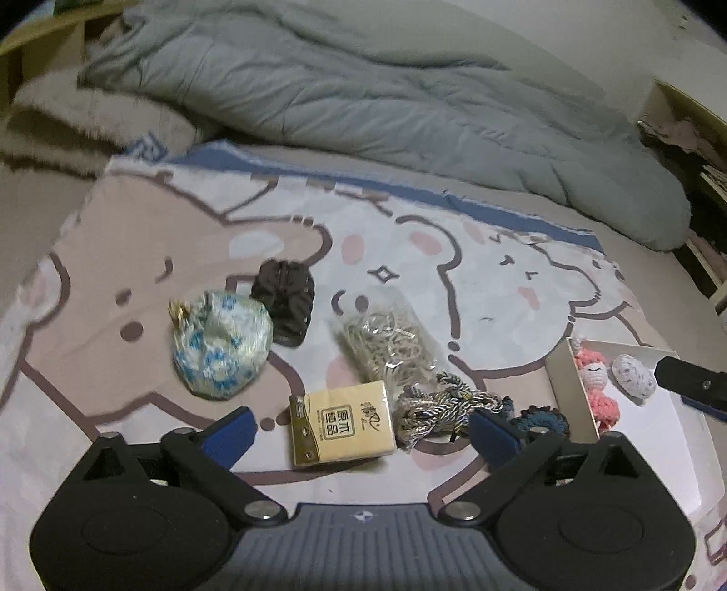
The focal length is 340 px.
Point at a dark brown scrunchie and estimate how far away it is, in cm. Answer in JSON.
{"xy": [284, 286], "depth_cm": 30.0}
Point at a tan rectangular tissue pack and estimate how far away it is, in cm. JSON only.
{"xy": [341, 423], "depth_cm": 23.8}
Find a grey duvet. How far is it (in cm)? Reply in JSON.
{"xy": [276, 70], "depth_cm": 47.3}
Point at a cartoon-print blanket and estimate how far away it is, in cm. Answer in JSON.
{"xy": [498, 284], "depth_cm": 44.1}
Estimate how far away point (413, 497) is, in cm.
24.8
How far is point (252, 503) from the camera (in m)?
0.062
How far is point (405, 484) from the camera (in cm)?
25.3
